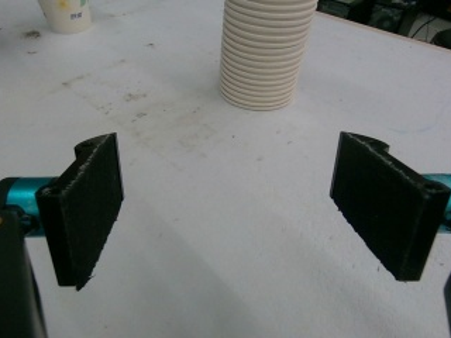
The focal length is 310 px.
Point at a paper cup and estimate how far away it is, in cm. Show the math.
Position in the image: (71, 16)
Edges: (47, 16), (90, 16)
Size in pixels = 90 - 47 = 43 px
True size: about 5.2 cm
Depth = focal length * true size / size in pixels = 310 * 5.2 / 43 = 37.5 cm
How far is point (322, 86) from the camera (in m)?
0.304
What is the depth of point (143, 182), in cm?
21.2
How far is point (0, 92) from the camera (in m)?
0.291
